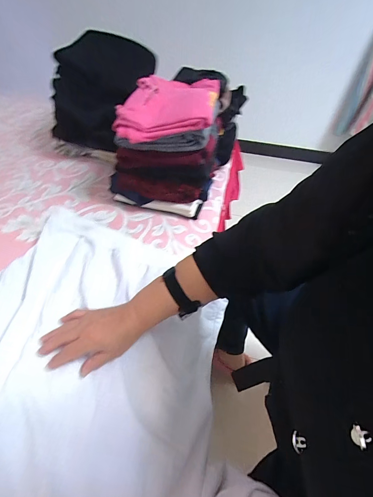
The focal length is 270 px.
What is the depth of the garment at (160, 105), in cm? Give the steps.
Edge pixels: (115, 113), (217, 113)
Real span ≈ 22.9 cm
Span in pixels = 217 − 115 = 102 px
Distance from the camera = focal length × real span ÷ span in pixels = 270 × 22.9 ÷ 102 = 60.6 cm
